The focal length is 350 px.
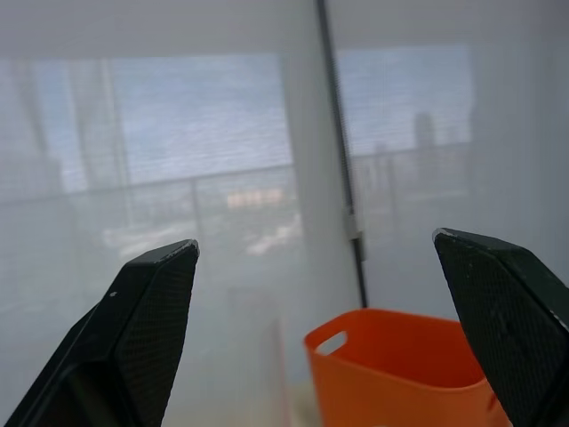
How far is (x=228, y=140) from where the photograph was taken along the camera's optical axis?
735mm

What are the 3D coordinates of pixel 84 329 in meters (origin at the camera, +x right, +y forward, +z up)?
(-0.035, 0.062, -0.020)

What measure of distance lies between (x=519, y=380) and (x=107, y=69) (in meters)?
0.762

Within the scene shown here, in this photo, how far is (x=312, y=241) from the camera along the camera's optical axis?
80.7 cm

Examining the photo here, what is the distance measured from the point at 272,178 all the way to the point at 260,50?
0.276 metres

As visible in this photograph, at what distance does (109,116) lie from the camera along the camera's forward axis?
25.94 inches

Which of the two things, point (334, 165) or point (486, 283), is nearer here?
point (486, 283)

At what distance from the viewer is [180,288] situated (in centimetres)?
8.6

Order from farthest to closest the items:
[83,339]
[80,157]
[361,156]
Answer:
1. [361,156]
2. [80,157]
3. [83,339]

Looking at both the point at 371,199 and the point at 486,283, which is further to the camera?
the point at 371,199

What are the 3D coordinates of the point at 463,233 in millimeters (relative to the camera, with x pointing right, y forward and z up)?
(49, 94, -5)

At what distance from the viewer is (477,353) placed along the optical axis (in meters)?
0.081

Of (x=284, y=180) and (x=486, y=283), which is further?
(x=284, y=180)

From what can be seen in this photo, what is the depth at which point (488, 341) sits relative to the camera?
7.6 cm

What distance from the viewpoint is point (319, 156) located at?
79.6cm

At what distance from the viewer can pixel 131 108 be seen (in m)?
0.672

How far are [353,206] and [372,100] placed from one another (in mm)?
266

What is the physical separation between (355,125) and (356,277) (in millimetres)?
358

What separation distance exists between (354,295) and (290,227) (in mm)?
224

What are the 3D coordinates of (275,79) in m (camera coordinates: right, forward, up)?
(-0.016, 0.762, 0.291)

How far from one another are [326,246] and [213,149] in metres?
0.332

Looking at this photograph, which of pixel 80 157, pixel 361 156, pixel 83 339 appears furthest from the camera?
pixel 361 156

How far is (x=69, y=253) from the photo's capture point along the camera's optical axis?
0.652 m
